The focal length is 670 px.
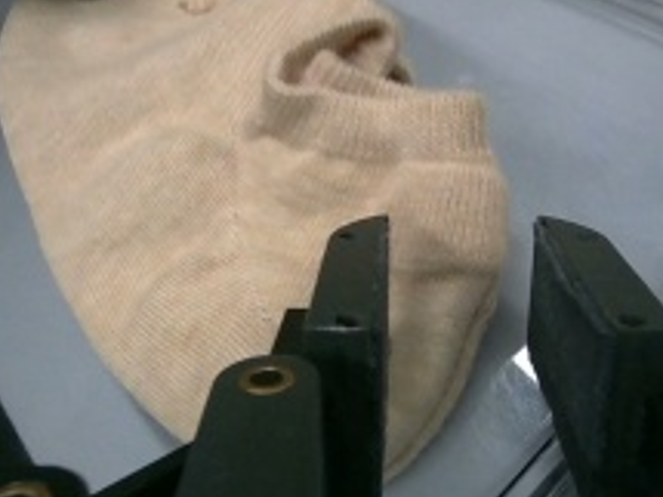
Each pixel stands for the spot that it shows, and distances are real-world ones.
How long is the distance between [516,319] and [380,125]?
0.145ft

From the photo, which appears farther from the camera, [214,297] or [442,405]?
[214,297]

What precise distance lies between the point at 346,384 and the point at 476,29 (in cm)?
12.5

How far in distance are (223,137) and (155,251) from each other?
0.03 m

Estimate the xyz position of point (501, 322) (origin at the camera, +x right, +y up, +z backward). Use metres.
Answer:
(0.030, -0.013, -0.115)

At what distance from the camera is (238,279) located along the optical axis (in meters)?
0.13

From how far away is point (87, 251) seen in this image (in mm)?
152

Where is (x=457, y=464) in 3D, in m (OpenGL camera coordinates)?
(0.022, -0.037, -0.114)

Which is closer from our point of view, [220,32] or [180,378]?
[180,378]

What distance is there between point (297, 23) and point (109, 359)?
3.35 inches

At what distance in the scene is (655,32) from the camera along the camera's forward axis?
14.7 centimetres

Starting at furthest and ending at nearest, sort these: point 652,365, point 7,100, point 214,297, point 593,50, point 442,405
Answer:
point 7,100 → point 593,50 → point 214,297 → point 442,405 → point 652,365

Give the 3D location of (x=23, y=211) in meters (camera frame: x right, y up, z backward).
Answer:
(-0.081, 0.010, -0.187)

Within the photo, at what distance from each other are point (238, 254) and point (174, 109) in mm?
52

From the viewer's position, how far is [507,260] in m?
0.13

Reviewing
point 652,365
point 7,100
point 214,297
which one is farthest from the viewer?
point 7,100

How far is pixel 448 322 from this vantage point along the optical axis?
0.346ft

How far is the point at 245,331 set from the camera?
123 millimetres

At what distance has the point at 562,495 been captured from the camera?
104mm

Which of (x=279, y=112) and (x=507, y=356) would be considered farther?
(x=279, y=112)

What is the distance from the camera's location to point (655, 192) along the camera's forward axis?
0.416 feet

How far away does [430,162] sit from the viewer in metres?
0.12

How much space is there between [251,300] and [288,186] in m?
0.03
